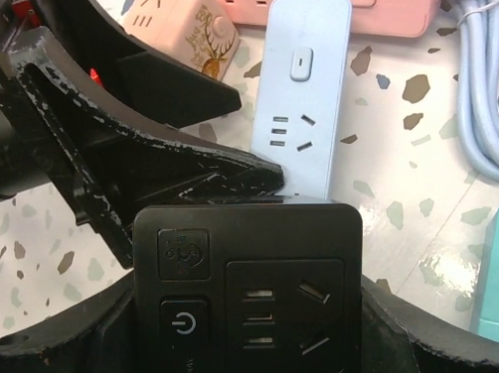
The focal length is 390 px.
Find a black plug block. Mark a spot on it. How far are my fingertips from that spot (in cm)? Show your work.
Where the fingertips would meet: at (247, 268), depth ≈ 14.9 cm
Black plug block: at (249, 287), depth ≈ 10.0 cm
Ahead = object depth - fingertip depth = 10.0 - 14.9 = -4.9 cm
Right of the fingertips ≈ 0.1 cm
Down from the fingertips ≈ -0.1 cm
Distance = √(ahead² + right² + down²) = √((-4.9)² + 0.1² + (-0.1)²) = 4.9 cm
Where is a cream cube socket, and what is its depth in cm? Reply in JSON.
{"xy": [176, 17], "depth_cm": 24.7}
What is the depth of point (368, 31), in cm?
23.4
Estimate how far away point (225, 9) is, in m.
0.281
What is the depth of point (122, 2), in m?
0.370
